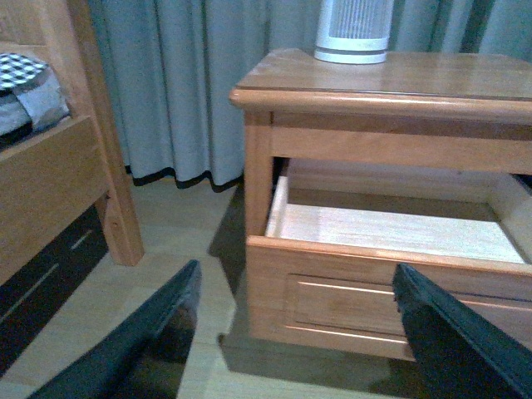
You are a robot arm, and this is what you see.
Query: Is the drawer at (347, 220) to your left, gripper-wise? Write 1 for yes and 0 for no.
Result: 0
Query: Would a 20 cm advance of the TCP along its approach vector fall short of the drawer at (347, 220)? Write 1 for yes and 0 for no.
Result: 1
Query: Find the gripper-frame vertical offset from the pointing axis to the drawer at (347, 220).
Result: down: 21.5 cm
